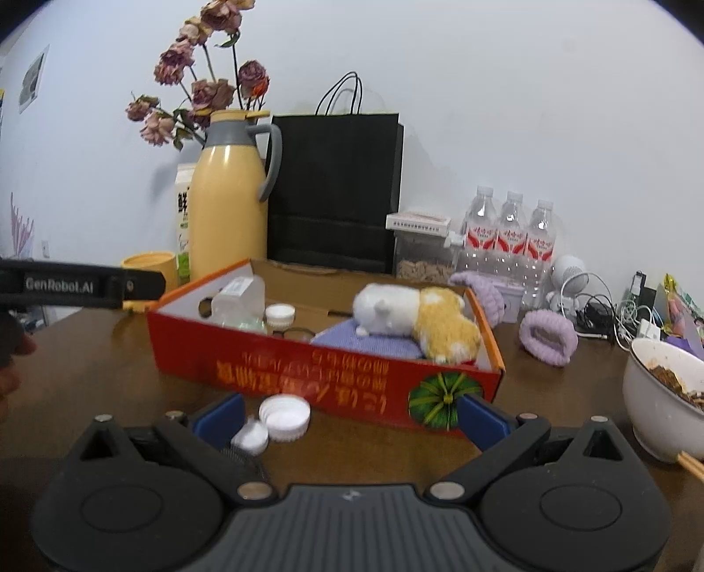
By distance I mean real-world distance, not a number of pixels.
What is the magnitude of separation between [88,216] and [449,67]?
4.110 feet

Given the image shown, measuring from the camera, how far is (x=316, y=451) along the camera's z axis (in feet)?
0.773

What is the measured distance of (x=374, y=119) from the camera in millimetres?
485

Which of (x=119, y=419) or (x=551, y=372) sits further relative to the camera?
(x=551, y=372)

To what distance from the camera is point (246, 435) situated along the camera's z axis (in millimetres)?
227

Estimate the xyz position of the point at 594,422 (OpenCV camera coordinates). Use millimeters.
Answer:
(72, 32, 75)

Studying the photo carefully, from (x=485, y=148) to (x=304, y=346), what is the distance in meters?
0.559

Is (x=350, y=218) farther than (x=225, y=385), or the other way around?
(x=350, y=218)

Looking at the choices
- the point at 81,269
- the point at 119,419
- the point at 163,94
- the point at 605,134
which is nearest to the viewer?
the point at 81,269

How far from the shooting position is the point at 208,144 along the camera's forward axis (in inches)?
17.61

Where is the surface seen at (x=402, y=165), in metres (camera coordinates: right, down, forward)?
(0.101, -0.308, 0.610)

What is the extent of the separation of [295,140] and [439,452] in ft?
1.859

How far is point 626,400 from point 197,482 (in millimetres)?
372

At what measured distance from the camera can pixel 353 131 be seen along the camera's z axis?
508 mm

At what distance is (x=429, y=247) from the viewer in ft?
1.732

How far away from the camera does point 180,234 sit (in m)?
0.583

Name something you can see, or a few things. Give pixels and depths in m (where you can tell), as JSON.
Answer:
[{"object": "white cap", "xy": [285, 416], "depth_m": 0.247}, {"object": "purple cloth", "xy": [365, 341], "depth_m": 0.335}, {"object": "red cardboard box", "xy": [282, 365], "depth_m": 0.261}, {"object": "white-and-yellow plush toy", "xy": [414, 315], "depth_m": 0.331}, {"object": "clear plastic jar", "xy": [238, 302]}, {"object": "small white lid", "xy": [280, 313], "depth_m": 0.434}]

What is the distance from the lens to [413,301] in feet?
1.099
